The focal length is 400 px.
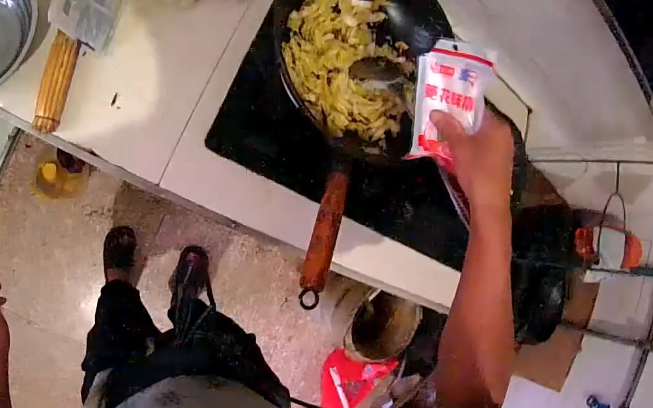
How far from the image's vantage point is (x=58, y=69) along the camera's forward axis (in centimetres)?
45.1

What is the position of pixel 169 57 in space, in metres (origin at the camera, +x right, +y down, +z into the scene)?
(-0.244, -0.232, 0.568)

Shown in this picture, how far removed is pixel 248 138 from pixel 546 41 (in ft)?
2.374

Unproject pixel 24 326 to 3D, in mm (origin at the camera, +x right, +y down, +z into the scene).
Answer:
(-1088, 489, 1124)

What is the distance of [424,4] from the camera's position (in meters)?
0.633

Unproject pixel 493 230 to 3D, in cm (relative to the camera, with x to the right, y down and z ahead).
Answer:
(16.4, 2.8, 37.0)

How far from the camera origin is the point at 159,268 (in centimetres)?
131.9

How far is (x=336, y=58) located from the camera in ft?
2.013

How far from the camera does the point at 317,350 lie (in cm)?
165.8

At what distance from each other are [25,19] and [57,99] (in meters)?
0.150

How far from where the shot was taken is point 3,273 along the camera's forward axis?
104.9 cm

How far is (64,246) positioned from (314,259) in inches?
41.82

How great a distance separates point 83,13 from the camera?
16.83 inches

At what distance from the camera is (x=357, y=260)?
748 mm

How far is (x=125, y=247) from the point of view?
4.130 ft
